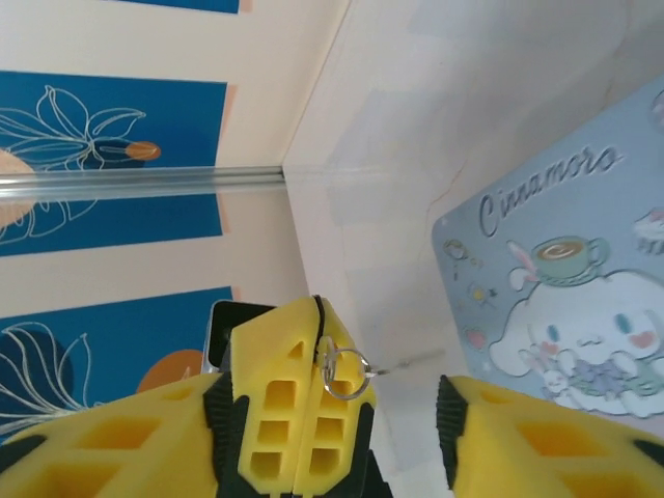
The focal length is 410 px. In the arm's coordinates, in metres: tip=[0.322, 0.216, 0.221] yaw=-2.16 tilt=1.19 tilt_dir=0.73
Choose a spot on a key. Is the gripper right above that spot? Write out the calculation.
Key: at (340, 371)
Spot straight below the gripper: right of the image
Gap right in the image ≈ -0.036 m
Gap up in the image ≈ -0.018 m
Image right, in the arm's axes = (cos(yaw), sin(yaw)) = (cos(-2.16), sin(-2.16)) = (-0.556, -0.831)
Image up, in the arm's axes = (-sin(yaw), cos(yaw)) = (0.831, -0.556)
Move = gap right × image right + gap up × image up = -0.036 × (-0.556, -0.831) + (-0.018) × (0.831, -0.556) = (0.005, 0.040) m
New position = tip + move = (0.322, 0.216) + (0.005, 0.040) = (0.327, 0.256) m
Distance to move = √(0.005² + 0.040²) = 0.040 m
Lined up (within 0.02 m)? 0.040 ≥ 0.02, so no
